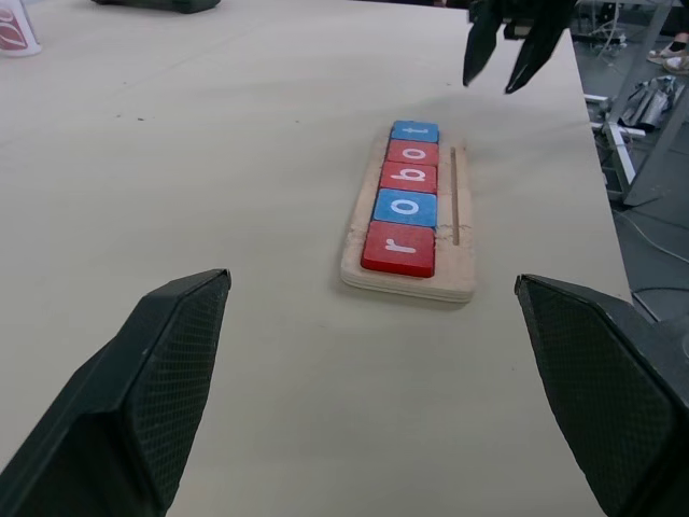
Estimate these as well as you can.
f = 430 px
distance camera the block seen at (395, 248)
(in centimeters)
Around 19.5 cm
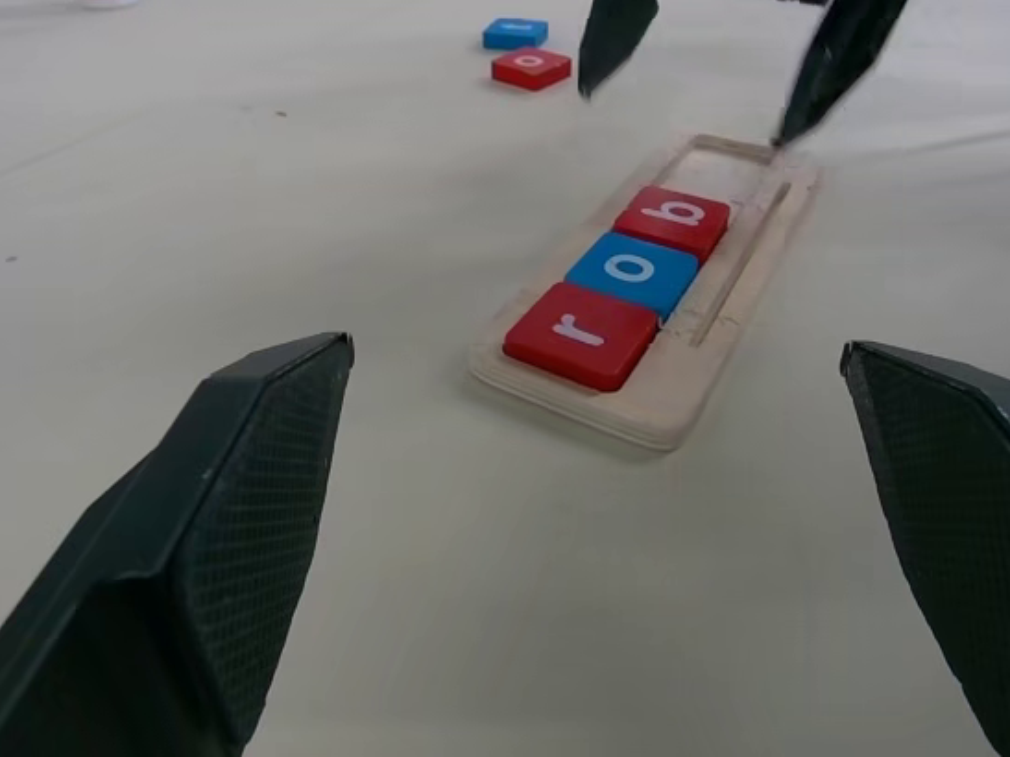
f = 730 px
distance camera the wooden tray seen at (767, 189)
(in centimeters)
Around 27.7 cm
